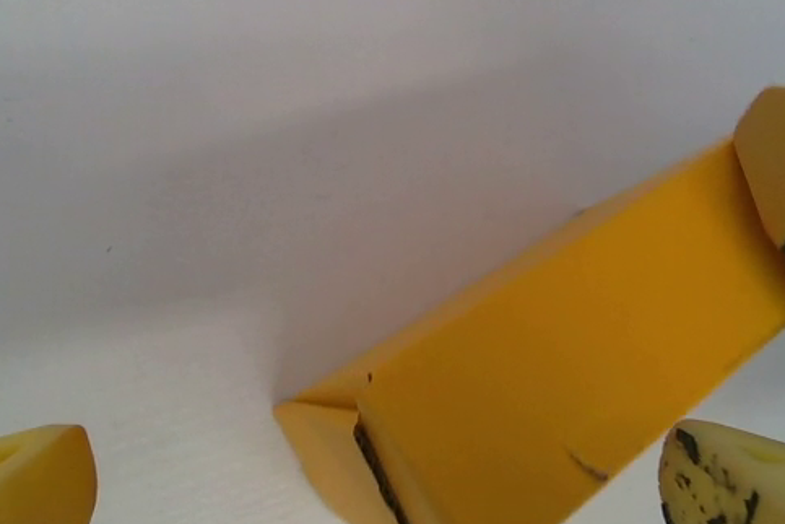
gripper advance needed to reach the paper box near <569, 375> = 1 inch
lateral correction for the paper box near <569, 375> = Right
